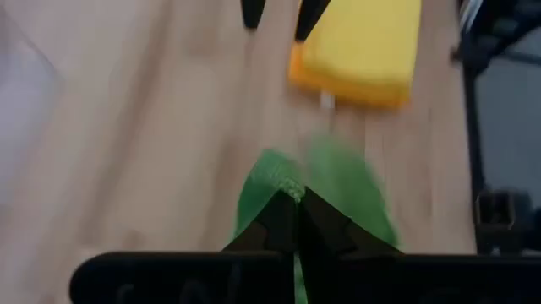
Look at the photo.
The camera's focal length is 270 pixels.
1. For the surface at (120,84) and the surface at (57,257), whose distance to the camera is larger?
surface at (120,84)
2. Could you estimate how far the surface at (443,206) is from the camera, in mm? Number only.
347
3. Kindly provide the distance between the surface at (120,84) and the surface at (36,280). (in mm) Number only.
242
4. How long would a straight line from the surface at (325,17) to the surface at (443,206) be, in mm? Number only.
291
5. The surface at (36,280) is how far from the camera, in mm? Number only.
282
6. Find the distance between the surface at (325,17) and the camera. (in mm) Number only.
365
